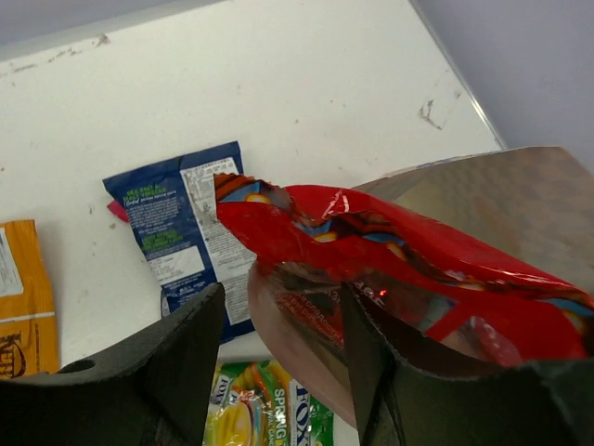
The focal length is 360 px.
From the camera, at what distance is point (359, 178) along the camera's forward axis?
1.551 ft

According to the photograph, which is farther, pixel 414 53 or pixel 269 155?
pixel 414 53

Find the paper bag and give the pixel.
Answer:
[506,190]

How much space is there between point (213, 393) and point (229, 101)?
324 mm

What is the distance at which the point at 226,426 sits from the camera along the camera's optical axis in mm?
331

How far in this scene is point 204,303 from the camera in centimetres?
11.4

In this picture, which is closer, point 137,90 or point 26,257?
point 26,257

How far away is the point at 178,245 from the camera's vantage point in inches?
13.69

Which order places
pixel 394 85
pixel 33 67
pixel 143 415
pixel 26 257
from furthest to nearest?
pixel 394 85 → pixel 33 67 → pixel 26 257 → pixel 143 415

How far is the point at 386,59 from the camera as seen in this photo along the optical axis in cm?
52.7

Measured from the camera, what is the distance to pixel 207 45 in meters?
0.44

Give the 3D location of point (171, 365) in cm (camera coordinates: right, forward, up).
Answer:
(-3.0, 8.1, -3.1)

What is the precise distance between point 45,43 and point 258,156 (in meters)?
0.26

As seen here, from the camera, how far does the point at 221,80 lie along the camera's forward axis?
17.33 inches

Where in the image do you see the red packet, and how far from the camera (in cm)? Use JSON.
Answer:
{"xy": [399, 242], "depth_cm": 12.8}

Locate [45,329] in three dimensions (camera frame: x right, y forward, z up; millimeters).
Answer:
(-236, 327, -94)

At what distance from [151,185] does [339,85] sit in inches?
11.32

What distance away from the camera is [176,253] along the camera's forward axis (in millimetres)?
346

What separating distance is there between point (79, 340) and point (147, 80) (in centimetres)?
28.7
